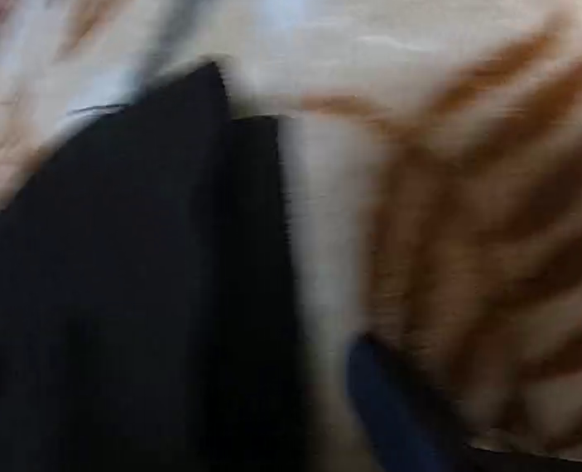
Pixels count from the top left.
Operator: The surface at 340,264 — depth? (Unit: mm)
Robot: Depth: 113 millimetres.
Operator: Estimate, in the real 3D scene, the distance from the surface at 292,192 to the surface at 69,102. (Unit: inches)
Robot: Straight line: 8.5 inches.
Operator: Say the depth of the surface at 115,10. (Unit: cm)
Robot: It's 27.2 centimetres away.
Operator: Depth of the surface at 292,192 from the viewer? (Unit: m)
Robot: 0.120 metres, roughly.
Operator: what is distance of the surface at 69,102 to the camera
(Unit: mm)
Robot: The camera is 277 millimetres from the surface at 69,102.
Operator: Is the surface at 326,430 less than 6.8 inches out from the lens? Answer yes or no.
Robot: Yes
